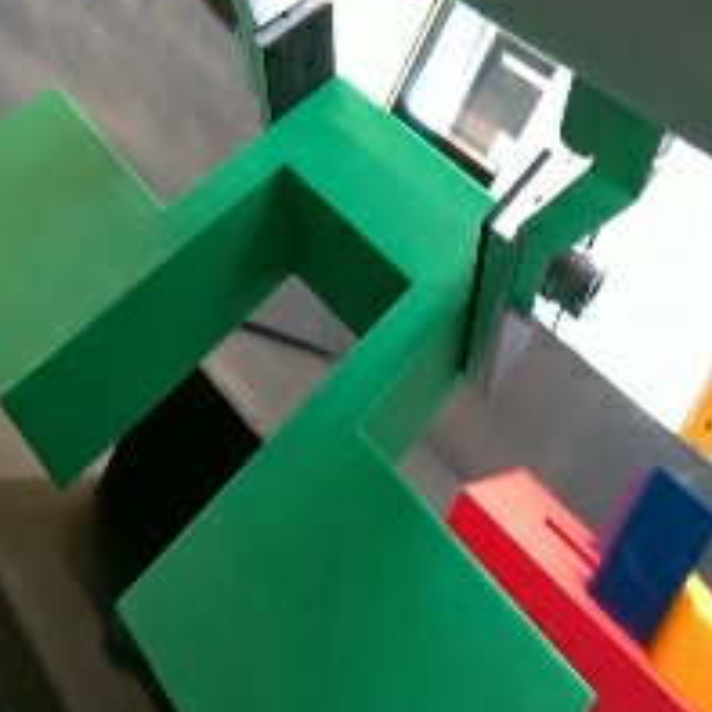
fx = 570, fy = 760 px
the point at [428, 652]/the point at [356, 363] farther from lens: the point at [356, 363]
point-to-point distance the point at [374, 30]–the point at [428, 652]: 3069 mm
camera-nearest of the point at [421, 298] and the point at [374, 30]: the point at [421, 298]
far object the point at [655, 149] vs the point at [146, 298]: the point at [146, 298]
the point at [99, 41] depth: 353 mm
